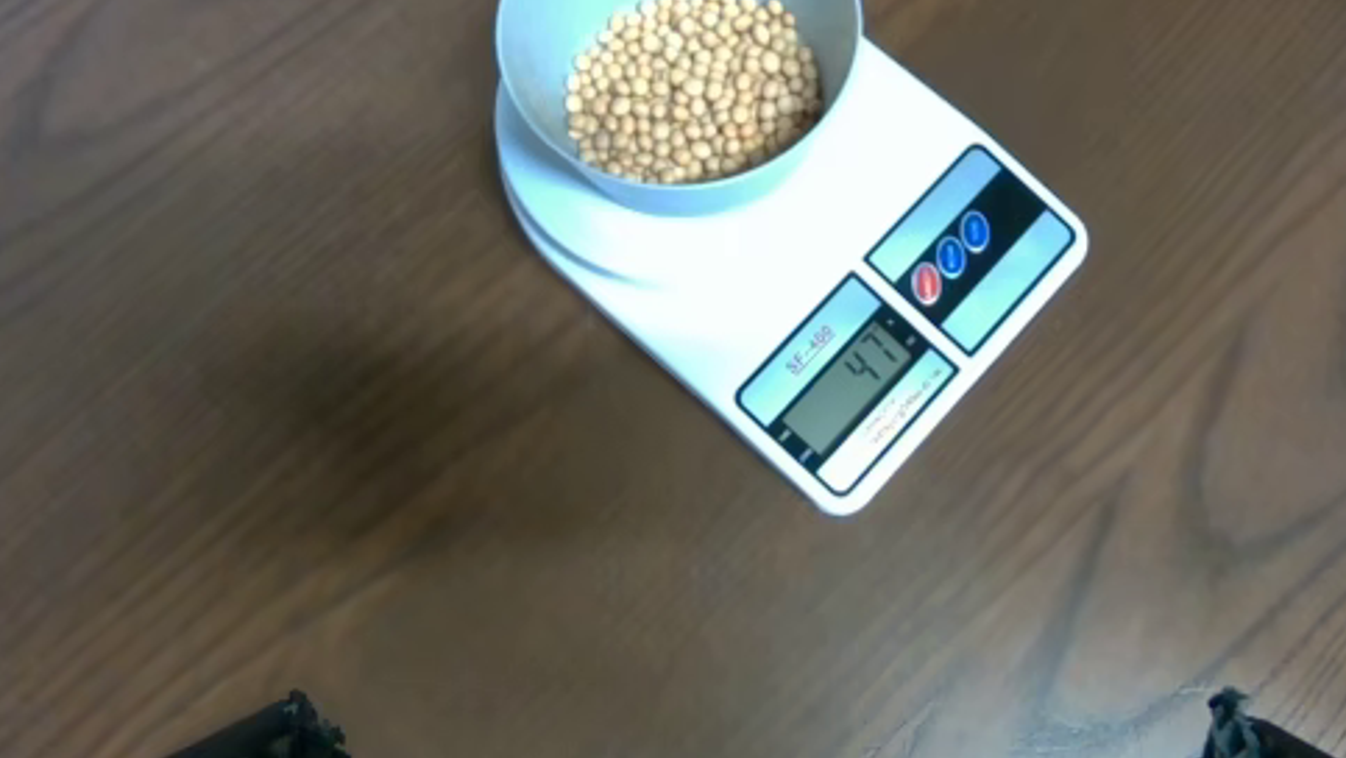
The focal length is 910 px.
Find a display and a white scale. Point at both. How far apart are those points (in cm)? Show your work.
Display: at (870, 363), depth ≈ 34.0 cm
White scale: at (829, 305), depth ≈ 34.1 cm
Gap in the image plane ≈ 2.7 cm
Depth gap = 34.1 − 34.0 = 0.1 cm
Straight-line distance = √(gap in the image plane² + depth gap²) = √(2.7² + 0.1²) = 2.7 cm
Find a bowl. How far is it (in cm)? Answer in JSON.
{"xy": [550, 37], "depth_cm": 32.0}
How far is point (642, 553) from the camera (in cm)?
34.3
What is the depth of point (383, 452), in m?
0.35
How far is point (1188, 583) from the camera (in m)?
0.34
